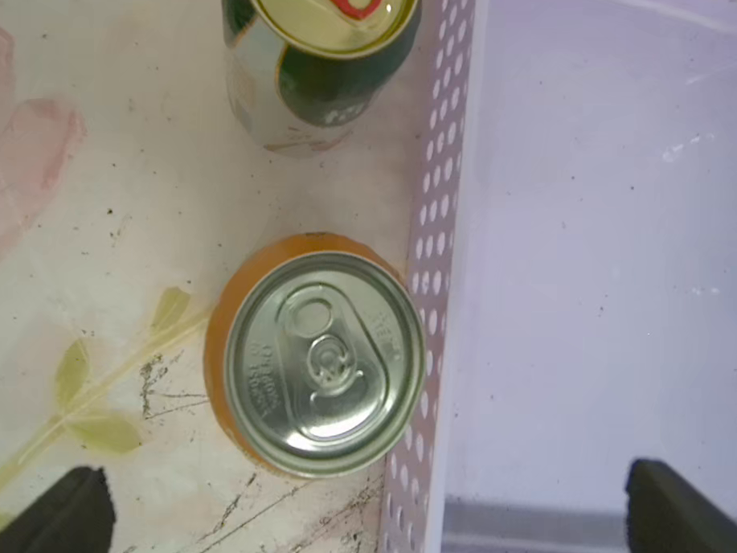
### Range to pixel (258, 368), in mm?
145 mm.

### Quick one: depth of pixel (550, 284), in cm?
29 cm.

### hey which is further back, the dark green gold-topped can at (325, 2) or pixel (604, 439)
Pixel (604, 439).

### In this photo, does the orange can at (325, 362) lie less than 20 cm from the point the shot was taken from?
Yes.

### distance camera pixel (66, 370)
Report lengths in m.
0.24 m.

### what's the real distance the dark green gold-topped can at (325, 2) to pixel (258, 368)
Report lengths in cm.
10 cm.

